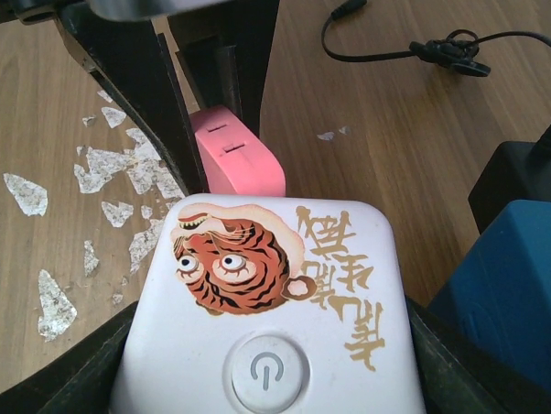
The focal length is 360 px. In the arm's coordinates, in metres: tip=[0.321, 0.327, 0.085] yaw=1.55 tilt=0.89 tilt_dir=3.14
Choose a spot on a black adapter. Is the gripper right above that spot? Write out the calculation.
Black adapter: at (522, 168)
Where the gripper would land: (267, 318)
Error right in the image: about 0.089 m
Error up in the image: about 0.049 m
Image right, in the arm's axes = (cos(yaw), sin(yaw)) = (cos(1.55), sin(1.55)) = (0.021, 1.000)
Image up, in the arm's axes = (-sin(yaw), cos(yaw)) = (-1.000, 0.021)
Move = error right * image right + error up * image up = 0.089 * (0.021, 1.000) + 0.049 * (-1.000, 0.021) = (-0.047, 0.090) m
Goal = tip + move = (0.321, 0.327) + (-0.047, 0.090) = (0.274, 0.417) m
Length of the move = sqrt((-0.047)^2 + 0.090^2) = 0.102 m
Lined up (within 0.02 m)? 0.102 >= 0.02, so no
